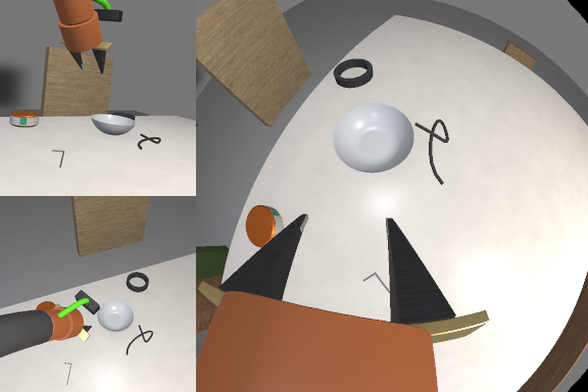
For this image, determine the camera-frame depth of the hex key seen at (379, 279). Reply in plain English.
The range from the camera to the hex key seen at (379, 279) is 0.281 meters.
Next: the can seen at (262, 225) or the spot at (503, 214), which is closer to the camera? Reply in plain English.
The can seen at (262, 225) and the spot at (503, 214) differ in depth, and the closer of them is the can seen at (262, 225).
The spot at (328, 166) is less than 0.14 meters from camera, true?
Nope
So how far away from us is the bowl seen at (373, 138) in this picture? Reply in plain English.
The scene depth at the bowl seen at (373, 138) is 0.324 meters.
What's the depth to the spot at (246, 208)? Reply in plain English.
The spot at (246, 208) is at a depth of 0.295 meters.
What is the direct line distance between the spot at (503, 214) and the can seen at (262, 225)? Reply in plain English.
In the real scene, the spot at (503, 214) and the can seen at (262, 225) are separated by 0.479 meters, point to point.
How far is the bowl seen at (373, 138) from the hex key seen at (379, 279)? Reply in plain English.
The distance of the bowl seen at (373, 138) from the hex key seen at (379, 279) is about 0.266 meters.
